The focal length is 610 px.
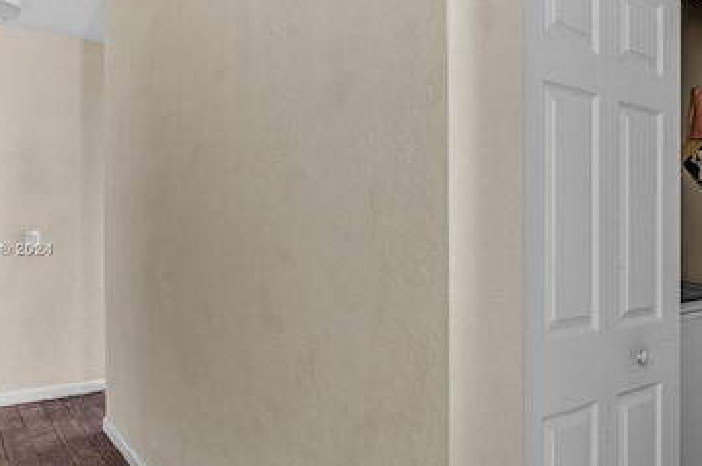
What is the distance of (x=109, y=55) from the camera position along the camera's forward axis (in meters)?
3.81

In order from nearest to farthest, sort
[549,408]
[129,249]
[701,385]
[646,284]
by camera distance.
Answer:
[549,408], [646,284], [701,385], [129,249]

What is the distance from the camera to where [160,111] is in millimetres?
2907

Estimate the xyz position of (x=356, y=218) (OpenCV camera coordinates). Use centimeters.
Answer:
(2, -3, 147)

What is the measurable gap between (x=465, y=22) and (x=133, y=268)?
2.59 metres

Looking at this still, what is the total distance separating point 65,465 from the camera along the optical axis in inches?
136

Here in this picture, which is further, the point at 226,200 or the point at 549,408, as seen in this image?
the point at 226,200

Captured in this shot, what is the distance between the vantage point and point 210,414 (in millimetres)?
2322

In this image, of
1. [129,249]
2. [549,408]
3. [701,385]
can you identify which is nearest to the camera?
[549,408]

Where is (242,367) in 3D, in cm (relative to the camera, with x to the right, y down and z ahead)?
(-35, 45, 206)

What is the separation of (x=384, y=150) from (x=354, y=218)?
192 mm

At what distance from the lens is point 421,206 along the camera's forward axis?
1253 millimetres

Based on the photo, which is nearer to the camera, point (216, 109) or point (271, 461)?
point (271, 461)

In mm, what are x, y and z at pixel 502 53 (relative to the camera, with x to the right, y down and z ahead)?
(315, -369, 1241)

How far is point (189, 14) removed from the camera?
256 centimetres

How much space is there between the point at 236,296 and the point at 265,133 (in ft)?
1.85

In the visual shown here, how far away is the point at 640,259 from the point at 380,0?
0.95 metres

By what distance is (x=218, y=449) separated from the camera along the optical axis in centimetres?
226

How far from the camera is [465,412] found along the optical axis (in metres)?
1.18

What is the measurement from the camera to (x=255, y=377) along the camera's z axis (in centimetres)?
196

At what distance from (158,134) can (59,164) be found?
2.41 metres

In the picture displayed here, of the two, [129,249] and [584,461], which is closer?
[584,461]

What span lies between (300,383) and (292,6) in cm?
104
